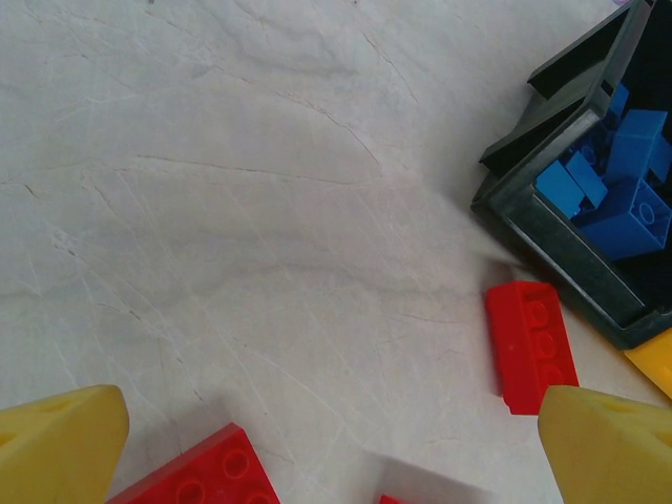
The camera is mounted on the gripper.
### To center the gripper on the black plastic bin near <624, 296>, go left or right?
Looks like right.

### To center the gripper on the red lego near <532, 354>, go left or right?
Looks like right.

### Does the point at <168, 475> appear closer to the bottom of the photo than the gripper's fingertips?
Yes.

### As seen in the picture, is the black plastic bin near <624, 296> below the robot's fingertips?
No.

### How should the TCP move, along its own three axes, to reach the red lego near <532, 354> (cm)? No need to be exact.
The gripper should go 10cm to the right, 6cm down and 9cm forward.

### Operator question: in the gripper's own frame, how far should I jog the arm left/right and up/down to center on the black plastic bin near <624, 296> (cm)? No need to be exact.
You'd move 15cm to the right and 4cm down.

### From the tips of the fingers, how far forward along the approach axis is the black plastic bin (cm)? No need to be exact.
Still 11cm.

